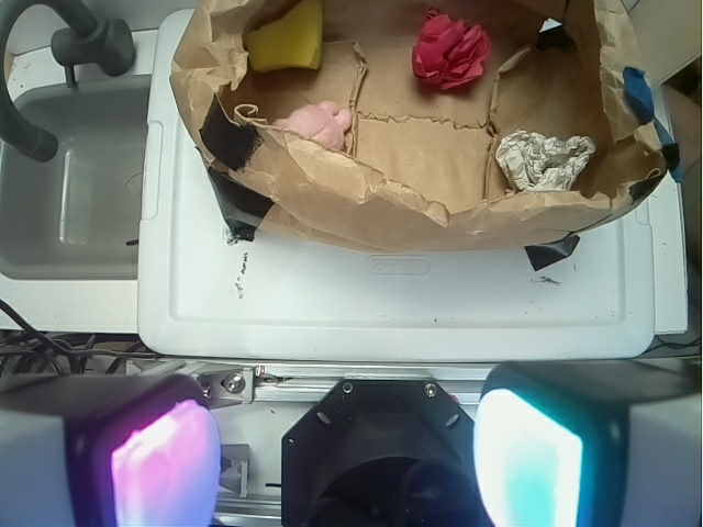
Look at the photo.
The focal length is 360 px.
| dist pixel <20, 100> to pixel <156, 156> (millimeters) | 173 |
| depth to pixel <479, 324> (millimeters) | 268 |
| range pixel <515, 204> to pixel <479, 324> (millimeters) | 125 |
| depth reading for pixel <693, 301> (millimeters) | 278 |
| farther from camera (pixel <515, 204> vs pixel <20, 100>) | pixel <20, 100> |
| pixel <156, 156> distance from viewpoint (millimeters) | 284 |
